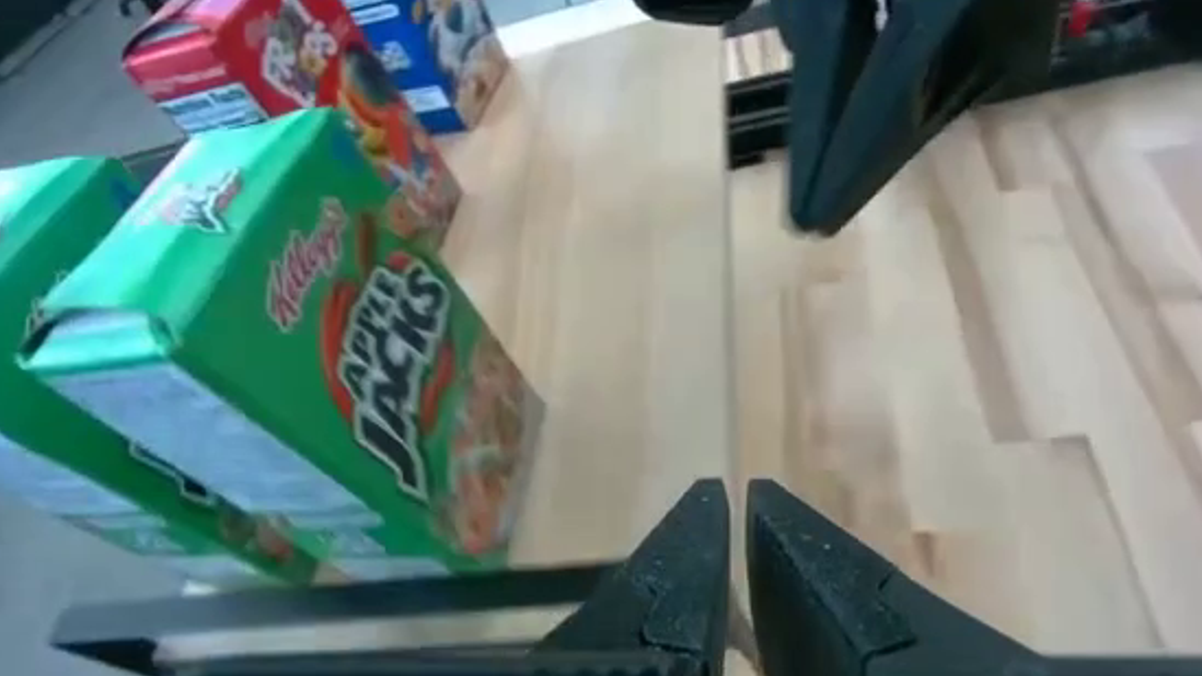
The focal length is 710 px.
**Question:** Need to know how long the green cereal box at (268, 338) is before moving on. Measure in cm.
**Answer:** It comes to about 12.3 centimetres.

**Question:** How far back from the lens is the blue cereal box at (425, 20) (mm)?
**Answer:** Around 349 millimetres.

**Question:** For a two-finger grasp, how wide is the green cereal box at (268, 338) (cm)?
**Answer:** I'd estimate 7.4 centimetres.

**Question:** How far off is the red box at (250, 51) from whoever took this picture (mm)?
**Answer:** Looks like 233 millimetres.

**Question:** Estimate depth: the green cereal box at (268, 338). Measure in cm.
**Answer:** Around 13.9 centimetres.

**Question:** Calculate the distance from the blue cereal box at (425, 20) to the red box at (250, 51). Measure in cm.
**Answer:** Around 13.6 centimetres, point to point.

